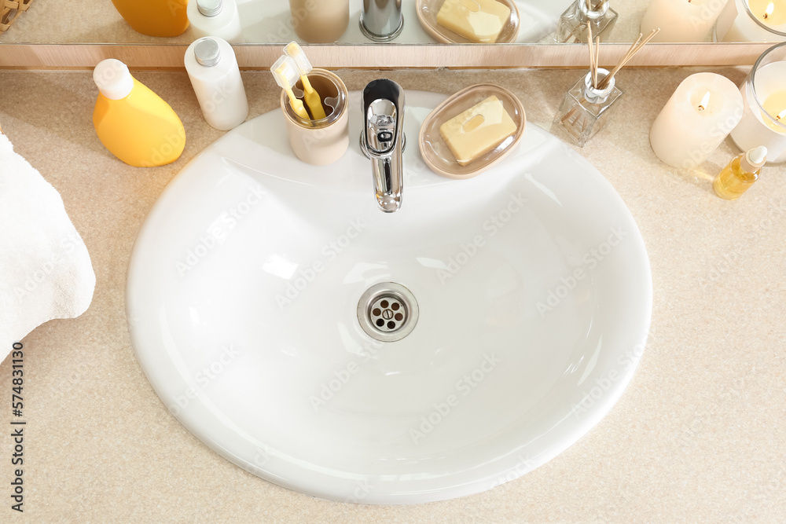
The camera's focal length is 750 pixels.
| the soap dish @ (457, 108) width | 8 cm |
| the lit candle @ (696, 119) width across | 7 cm |
| longest extent of the soap dish @ (457, 108) | 11 cm |
| true width of the yellow bottle @ (134, 119) | 7 cm |
